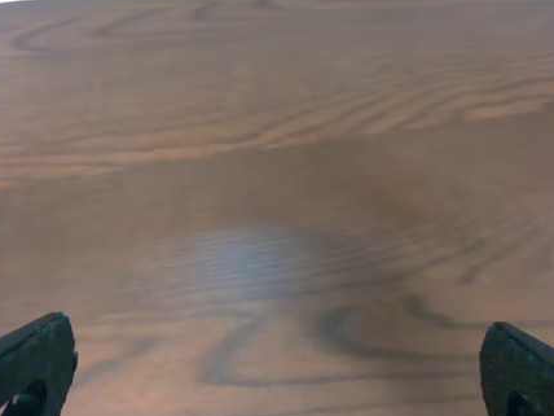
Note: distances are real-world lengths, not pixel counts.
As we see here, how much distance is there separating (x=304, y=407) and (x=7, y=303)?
0.859 feet

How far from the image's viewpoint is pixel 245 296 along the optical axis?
0.35m

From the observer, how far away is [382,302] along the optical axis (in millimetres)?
351

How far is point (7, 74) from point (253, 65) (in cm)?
30.8

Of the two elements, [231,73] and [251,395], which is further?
[231,73]

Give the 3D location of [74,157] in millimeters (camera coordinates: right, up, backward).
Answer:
(-214, 53, -440)

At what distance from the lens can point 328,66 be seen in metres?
0.51

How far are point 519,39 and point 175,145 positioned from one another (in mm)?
453

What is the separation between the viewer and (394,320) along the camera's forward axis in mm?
342

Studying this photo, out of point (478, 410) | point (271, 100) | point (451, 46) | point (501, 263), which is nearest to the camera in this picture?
point (478, 410)

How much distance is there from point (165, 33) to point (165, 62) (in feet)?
0.20

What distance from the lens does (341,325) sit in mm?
340

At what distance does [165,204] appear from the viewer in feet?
1.33

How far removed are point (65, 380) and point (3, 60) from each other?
0.58 meters

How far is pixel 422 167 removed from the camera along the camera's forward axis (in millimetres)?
424

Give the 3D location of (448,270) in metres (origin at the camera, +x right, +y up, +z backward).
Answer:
(0.149, -0.054, -0.365)

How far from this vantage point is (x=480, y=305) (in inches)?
13.70

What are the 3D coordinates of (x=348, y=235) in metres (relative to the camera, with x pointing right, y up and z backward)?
(0.066, -0.025, -0.384)

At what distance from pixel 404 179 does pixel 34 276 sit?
1.165 ft

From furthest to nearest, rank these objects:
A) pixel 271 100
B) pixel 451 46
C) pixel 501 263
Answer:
pixel 451 46, pixel 271 100, pixel 501 263

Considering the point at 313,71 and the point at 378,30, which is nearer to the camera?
the point at 313,71

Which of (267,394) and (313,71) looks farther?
(313,71)

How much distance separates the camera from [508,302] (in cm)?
34.8
